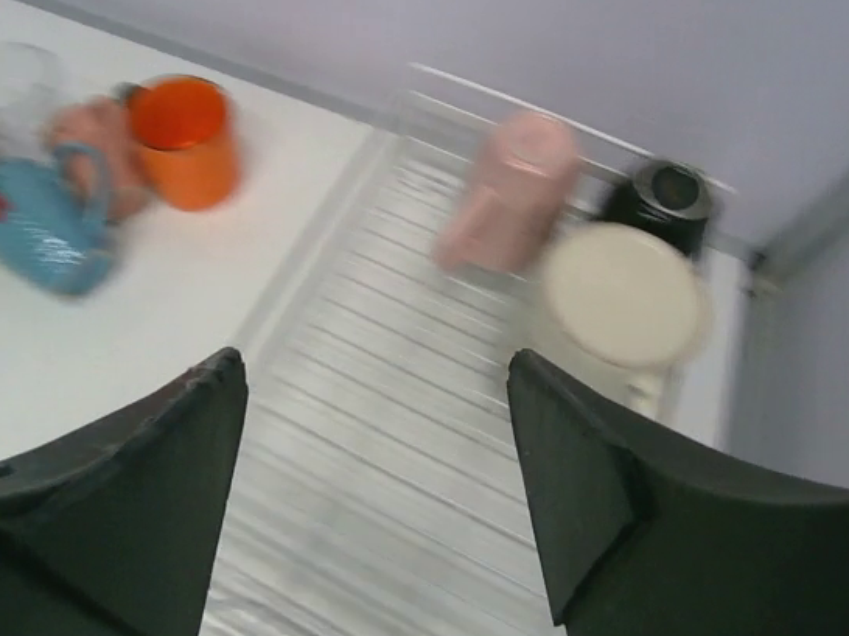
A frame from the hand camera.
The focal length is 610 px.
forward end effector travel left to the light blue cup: 258 millimeters.
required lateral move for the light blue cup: Left.
